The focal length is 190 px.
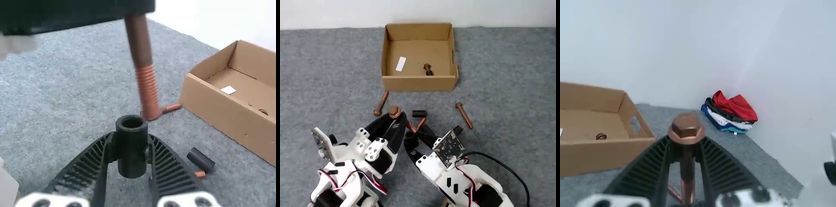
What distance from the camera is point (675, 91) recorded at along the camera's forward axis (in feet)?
2.221

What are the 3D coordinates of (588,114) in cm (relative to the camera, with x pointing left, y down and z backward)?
(25.1, 2.4, -44.8)

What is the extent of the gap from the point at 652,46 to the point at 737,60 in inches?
14.81

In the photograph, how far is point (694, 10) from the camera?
21.86 inches

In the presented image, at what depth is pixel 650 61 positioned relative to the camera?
558 mm

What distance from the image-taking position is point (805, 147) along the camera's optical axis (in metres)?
0.638

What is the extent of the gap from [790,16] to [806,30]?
0.089 m

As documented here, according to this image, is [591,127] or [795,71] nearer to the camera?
[591,127]

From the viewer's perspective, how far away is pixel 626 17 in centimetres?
46.2

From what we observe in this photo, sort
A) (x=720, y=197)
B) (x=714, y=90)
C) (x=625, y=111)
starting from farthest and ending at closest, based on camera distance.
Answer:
1. (x=714, y=90)
2. (x=625, y=111)
3. (x=720, y=197)

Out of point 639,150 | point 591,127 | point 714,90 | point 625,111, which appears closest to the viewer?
point 639,150

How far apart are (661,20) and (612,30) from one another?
0.128 meters

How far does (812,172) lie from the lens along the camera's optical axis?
0.616 m

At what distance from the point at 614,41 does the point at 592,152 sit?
0.946 feet

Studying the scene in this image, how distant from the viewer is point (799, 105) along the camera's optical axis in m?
0.661

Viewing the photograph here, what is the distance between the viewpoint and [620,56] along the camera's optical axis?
1.647ft

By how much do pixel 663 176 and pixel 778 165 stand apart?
27.01 inches

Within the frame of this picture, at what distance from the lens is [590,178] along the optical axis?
31.4 cm

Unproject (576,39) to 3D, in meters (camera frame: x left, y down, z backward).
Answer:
(0.265, -0.141, -0.427)

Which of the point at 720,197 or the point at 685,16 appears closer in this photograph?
the point at 720,197

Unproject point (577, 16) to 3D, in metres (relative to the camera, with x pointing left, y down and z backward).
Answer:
(0.251, -0.183, -0.406)

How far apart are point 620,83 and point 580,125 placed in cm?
17.2

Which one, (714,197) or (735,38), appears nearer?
(714,197)
